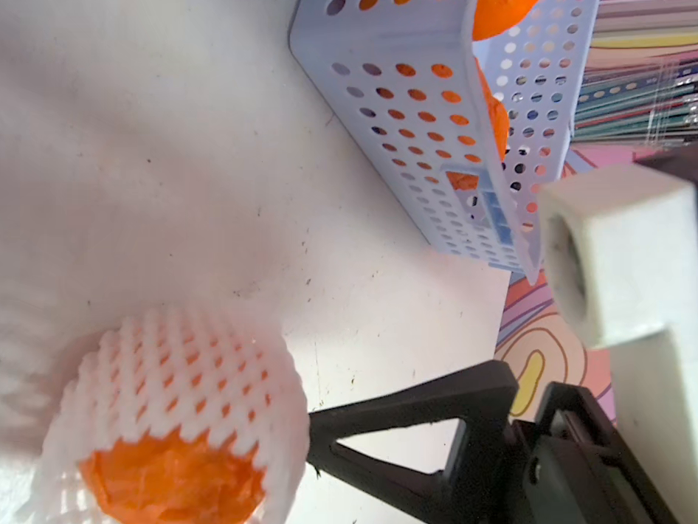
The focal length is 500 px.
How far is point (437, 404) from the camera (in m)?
0.18
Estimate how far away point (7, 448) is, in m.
0.14
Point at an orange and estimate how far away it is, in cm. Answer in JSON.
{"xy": [181, 491], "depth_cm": 12.9}
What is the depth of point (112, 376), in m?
0.14
